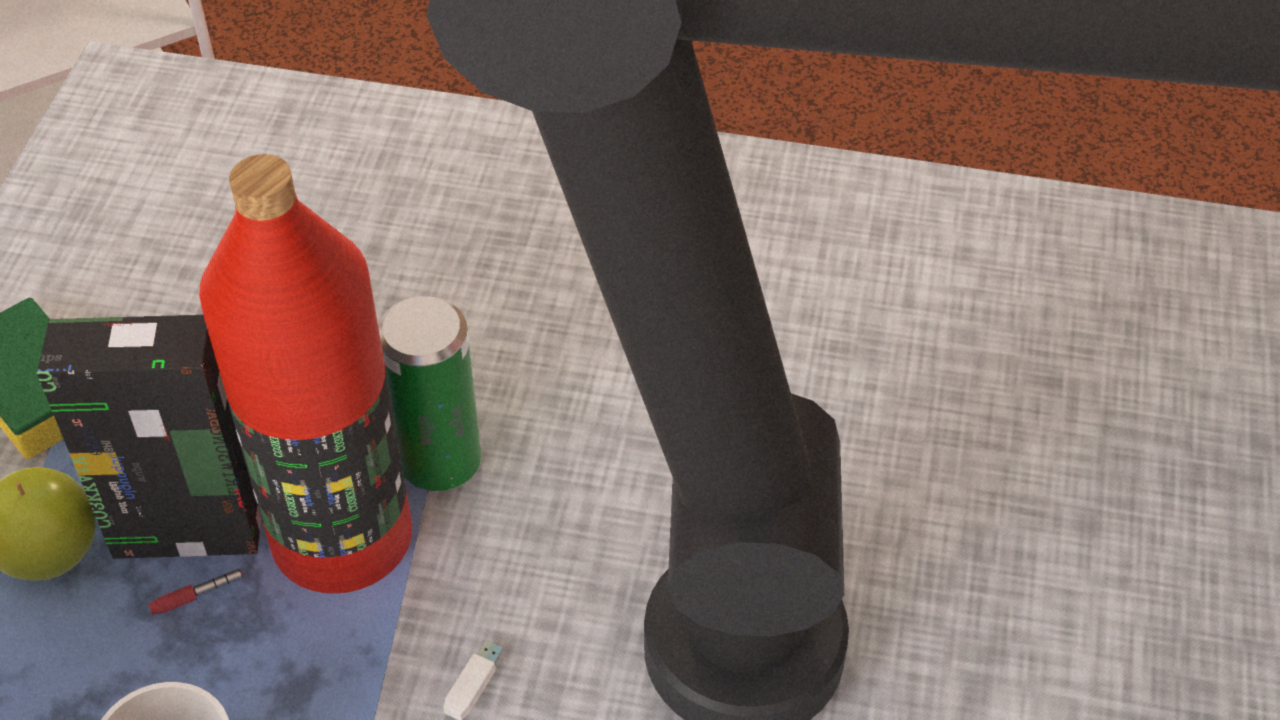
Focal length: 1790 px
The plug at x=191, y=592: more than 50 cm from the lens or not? yes
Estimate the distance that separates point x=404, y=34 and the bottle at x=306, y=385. ~146.7 cm
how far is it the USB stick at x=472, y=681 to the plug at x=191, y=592 ~18.2 cm
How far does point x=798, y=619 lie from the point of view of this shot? ~93.8 cm
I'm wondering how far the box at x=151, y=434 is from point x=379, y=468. ~12.8 cm
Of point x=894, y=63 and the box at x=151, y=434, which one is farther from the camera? point x=894, y=63
